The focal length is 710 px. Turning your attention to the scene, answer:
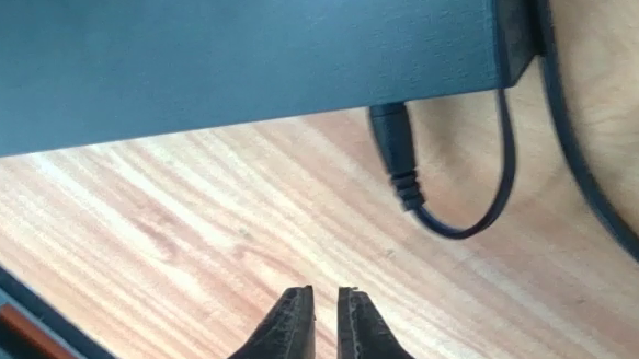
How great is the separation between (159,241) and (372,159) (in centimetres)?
7.6

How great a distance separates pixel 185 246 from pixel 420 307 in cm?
7.2

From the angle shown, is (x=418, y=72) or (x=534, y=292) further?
(x=534, y=292)

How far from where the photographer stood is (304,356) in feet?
0.37

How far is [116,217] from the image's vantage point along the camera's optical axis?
21.4 cm

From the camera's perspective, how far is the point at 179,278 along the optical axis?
0.21 metres

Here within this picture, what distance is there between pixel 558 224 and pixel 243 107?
0.07 metres

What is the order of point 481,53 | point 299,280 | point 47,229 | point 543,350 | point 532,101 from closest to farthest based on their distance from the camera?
point 481,53 → point 532,101 → point 543,350 → point 299,280 → point 47,229

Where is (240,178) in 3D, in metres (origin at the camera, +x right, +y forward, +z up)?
(-0.021, 0.188, 0.000)

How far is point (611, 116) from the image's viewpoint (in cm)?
14.2

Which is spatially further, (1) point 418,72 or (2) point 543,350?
(2) point 543,350

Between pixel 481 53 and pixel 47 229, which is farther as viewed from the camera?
pixel 47 229

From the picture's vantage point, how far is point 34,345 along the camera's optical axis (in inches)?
10.52

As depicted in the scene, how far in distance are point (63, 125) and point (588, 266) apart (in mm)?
127

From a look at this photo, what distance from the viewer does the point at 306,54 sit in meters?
0.14

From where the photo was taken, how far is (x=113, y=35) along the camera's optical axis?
15.5 centimetres

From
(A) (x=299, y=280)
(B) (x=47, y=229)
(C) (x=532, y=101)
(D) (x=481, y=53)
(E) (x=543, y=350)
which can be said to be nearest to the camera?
(D) (x=481, y=53)

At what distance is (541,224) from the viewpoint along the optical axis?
0.16 meters

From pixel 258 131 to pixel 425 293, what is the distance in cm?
5.9

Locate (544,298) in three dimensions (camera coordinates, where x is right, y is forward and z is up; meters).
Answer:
(0.053, 0.164, -0.028)

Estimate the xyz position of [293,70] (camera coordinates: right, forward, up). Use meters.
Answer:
(-0.005, 0.141, 0.021)

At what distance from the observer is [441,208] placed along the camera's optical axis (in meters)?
0.17

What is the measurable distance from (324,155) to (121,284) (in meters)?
0.09
